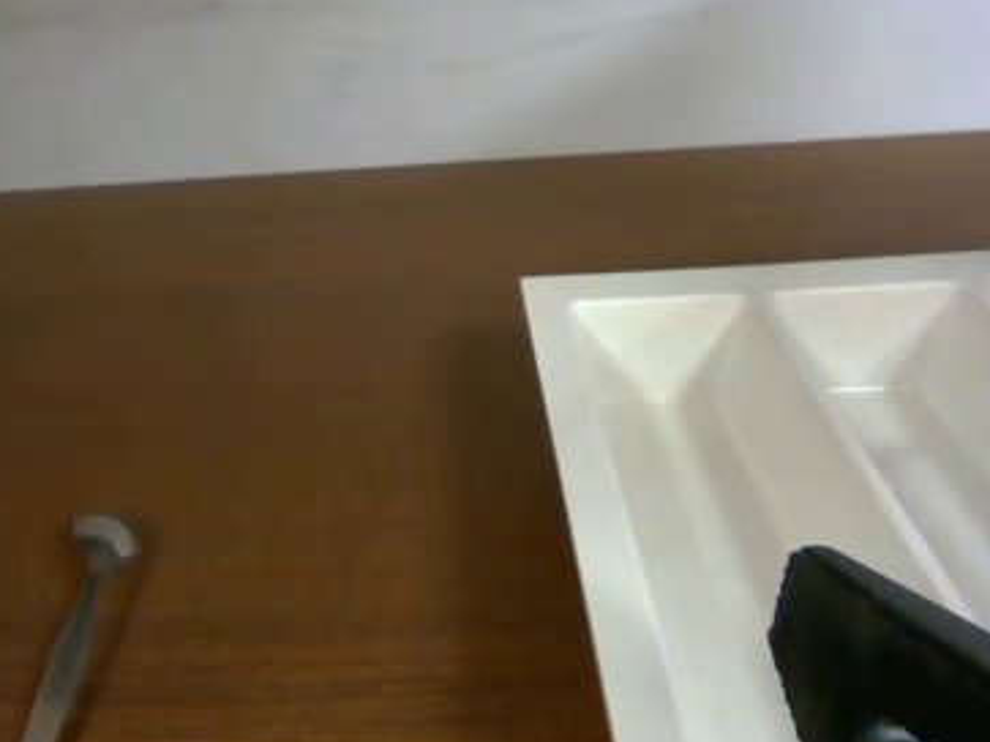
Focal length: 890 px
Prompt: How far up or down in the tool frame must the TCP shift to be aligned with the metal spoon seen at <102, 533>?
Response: Down by 16.1 centimeters.

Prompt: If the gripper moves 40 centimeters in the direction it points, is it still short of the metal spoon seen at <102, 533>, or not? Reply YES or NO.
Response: NO.

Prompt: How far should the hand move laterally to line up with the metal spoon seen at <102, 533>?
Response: Left by 10.0 centimeters.

